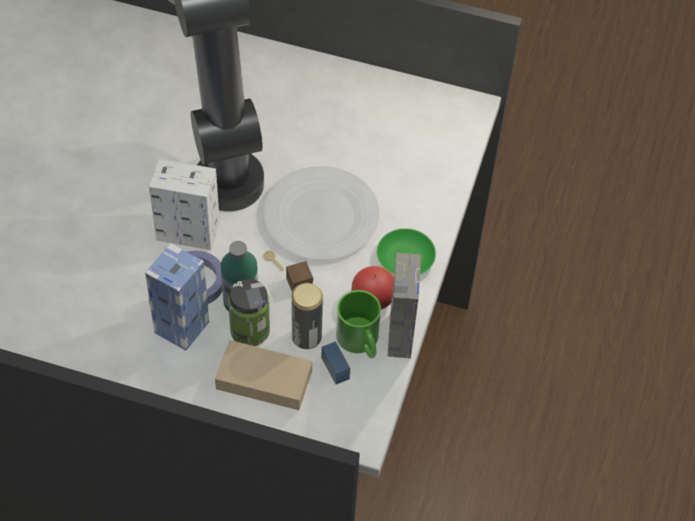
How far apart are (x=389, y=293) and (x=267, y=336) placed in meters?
0.223

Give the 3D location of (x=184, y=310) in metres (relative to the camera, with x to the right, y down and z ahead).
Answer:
(-0.269, 0.082, 2.369)

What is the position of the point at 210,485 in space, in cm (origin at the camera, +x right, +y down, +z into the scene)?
(-19.6, 32.1, 205.1)

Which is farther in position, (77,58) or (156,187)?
(77,58)

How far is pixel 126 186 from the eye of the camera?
2663mm

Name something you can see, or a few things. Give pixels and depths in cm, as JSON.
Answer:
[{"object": "box", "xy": [263, 375], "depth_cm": 240.3}, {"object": "plate", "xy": [321, 213], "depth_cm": 263.7}]

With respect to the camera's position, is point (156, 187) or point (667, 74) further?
point (667, 74)

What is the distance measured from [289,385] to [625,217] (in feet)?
4.903

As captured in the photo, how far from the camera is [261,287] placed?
240.1cm

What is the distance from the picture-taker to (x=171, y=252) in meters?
2.353

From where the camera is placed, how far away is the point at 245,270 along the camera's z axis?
241.3 centimetres

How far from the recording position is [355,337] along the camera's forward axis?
2.431 meters

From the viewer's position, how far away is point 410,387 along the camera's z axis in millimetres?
3320

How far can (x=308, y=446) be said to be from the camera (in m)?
1.878

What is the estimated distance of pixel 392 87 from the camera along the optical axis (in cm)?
282.0

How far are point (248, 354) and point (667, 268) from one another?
146.9cm

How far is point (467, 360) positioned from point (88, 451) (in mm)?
1439
